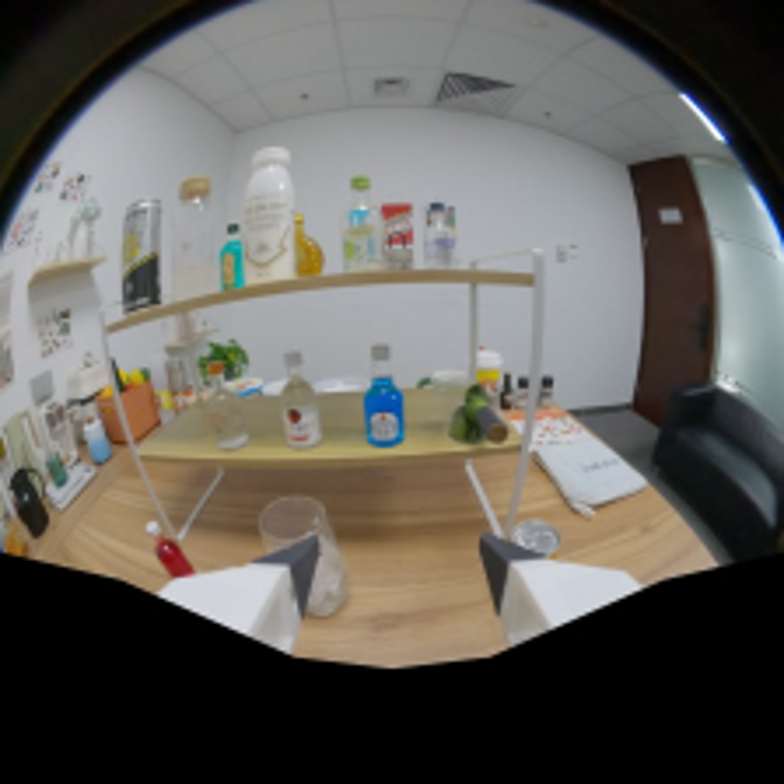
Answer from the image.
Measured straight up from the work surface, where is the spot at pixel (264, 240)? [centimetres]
around 36.9 cm
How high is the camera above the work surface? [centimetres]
around 31.2 cm
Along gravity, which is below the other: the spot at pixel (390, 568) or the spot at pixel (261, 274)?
the spot at pixel (390, 568)
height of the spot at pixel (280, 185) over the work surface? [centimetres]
around 42.6 cm
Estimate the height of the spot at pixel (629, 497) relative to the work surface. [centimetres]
around 0.0 cm
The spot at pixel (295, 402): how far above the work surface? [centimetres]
around 21.2 cm
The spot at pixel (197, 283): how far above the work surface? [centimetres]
around 34.3 cm
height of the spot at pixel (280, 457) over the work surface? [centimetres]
around 15.9 cm
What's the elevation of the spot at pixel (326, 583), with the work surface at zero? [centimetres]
around 7.1 cm
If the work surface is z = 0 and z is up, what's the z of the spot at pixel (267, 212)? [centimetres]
around 39.6 cm
